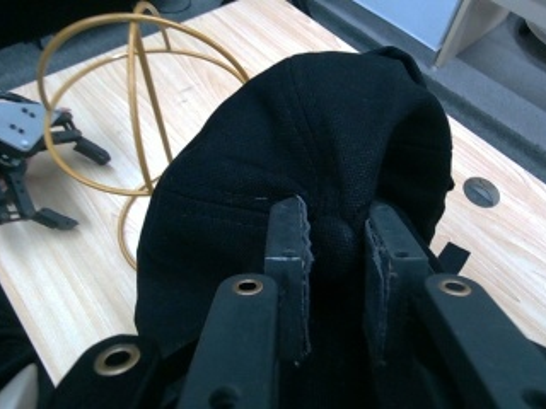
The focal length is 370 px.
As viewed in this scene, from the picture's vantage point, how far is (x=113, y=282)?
0.406 meters

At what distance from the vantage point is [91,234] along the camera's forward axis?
17.13 inches

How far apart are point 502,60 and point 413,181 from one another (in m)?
1.825

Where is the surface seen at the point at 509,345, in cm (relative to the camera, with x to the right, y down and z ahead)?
(3.5, 2.1, 5.2)

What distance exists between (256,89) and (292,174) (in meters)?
0.041

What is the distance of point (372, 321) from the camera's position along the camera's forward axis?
0.088 metres

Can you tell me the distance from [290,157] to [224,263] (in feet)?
0.135

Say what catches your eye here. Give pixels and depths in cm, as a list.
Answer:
- cap (319,171): 11.2 cm

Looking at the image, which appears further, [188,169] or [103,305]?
[103,305]

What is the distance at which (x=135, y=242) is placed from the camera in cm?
43.1

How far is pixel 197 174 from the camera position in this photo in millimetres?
125

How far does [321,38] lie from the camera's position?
0.648 meters

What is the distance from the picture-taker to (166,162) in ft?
1.615

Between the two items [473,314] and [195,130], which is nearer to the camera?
[473,314]

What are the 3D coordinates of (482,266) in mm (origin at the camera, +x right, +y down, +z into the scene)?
(247, 74, 422)

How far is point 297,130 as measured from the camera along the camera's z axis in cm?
11.7

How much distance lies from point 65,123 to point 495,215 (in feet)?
1.793

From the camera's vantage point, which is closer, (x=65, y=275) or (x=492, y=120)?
(x=65, y=275)
